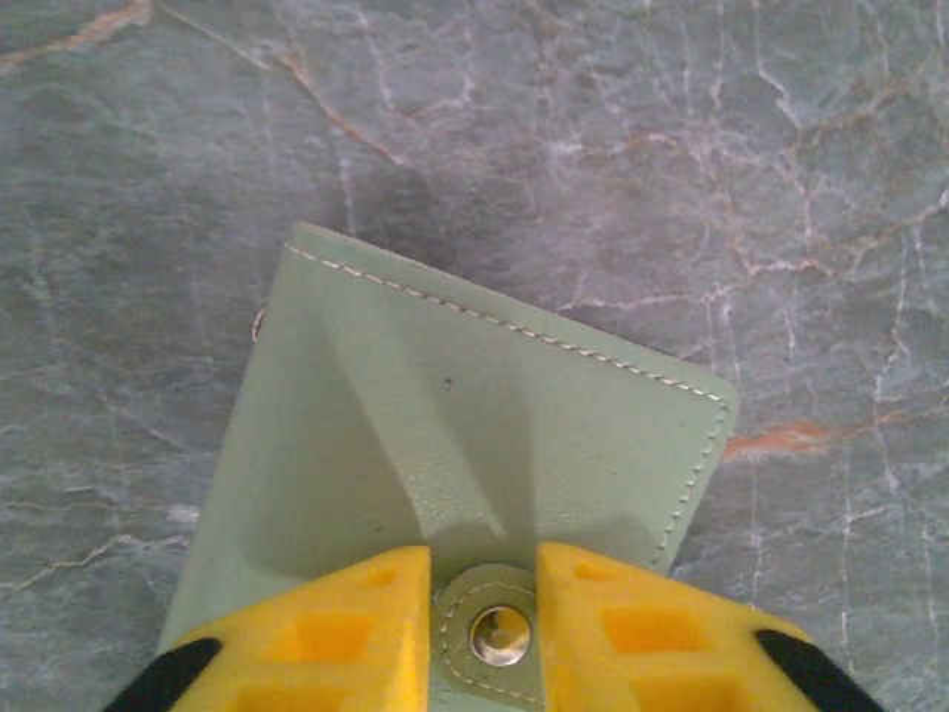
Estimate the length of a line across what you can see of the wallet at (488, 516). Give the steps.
Real size ≈ 7.1 cm
Endpoints: (227, 434), (666, 572)
Size in the image = √((666 − 227)² + (572 − 434)²) = 460 px
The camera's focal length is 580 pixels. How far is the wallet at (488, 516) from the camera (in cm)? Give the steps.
Distance = focal length × real size / size in the image = 580 × 7.1 / 460 = 9.0 cm
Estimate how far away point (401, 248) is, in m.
0.10
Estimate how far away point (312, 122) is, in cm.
9.1
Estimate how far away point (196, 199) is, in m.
0.09
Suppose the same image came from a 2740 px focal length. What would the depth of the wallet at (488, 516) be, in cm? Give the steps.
Distance = focal length × real size / size in the image = 2740 × 7.1 / 460 = 42.3 cm
